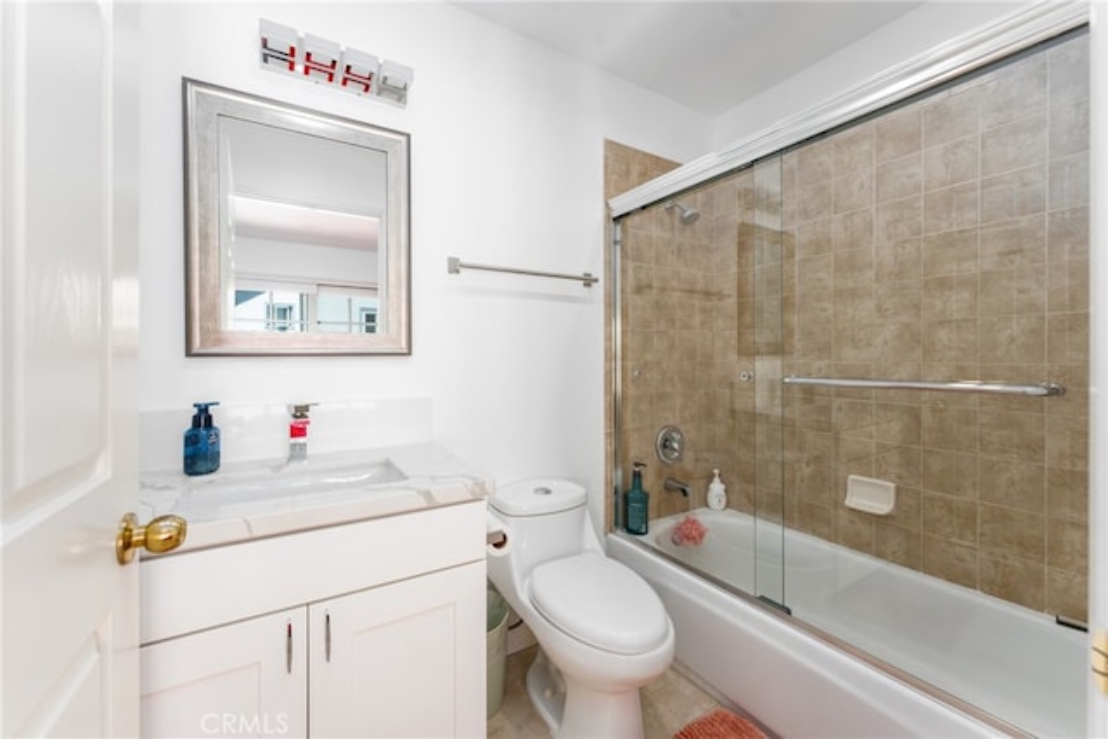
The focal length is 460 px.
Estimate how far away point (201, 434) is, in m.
1.18
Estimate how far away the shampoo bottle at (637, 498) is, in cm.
197.8
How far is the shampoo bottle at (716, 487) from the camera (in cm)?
198.8
